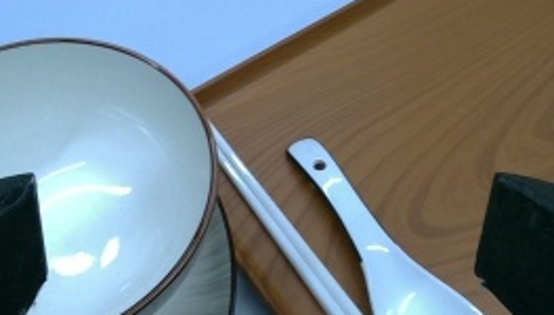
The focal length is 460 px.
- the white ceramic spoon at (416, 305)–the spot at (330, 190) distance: 0.061 metres
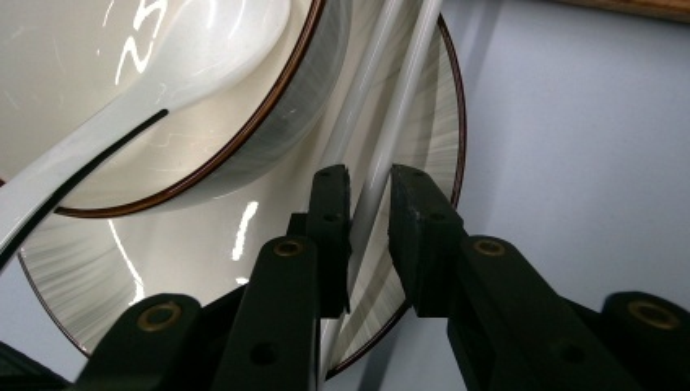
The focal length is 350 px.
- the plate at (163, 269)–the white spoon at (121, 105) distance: 0.080 metres
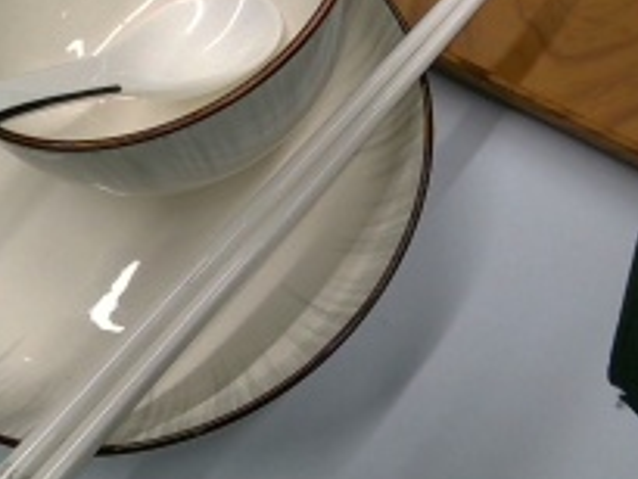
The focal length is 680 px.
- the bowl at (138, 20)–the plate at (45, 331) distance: 0.104 metres
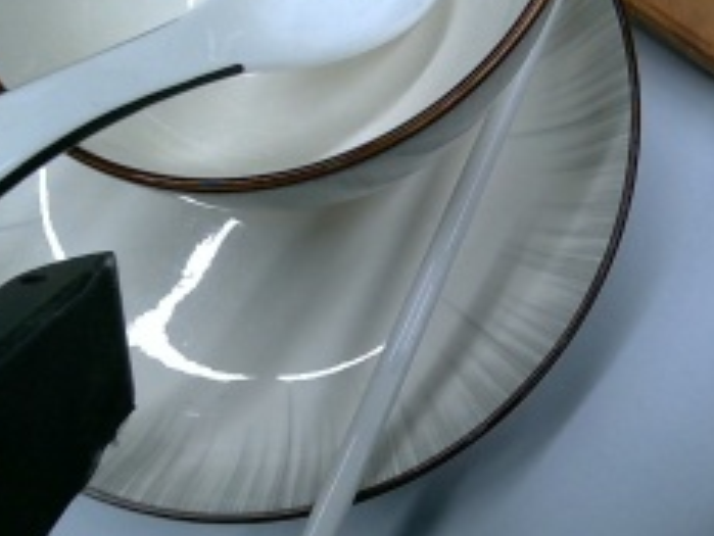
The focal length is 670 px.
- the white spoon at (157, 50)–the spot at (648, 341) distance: 0.130 metres
